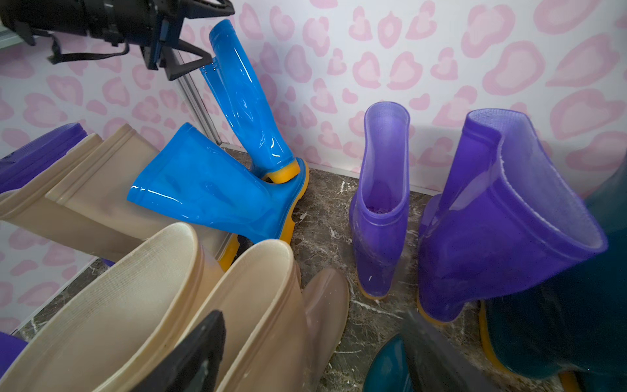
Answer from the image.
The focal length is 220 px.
Cam view up-or-down from the gripper's centerline for the glossy dark teal rubber boot located at 554,328: down
axial distance tip to the glossy dark teal rubber boot located at 554,328: 7.6 cm
axial distance tip to the glossy translucent purple rubber boot located at 508,226: 8.0 cm
the glossy translucent purple rubber boot located at 508,226 lateral side relative to the gripper: right
forward gap from the gripper tips along the tool axis to the beige boot located at 83,237: 19.8 cm
side shift to align with the beige boot located at 83,237: left 33.8 cm
the glossy dark teal rubber boot located at 554,328 lateral displacement relative to the gripper: right 23.4 cm
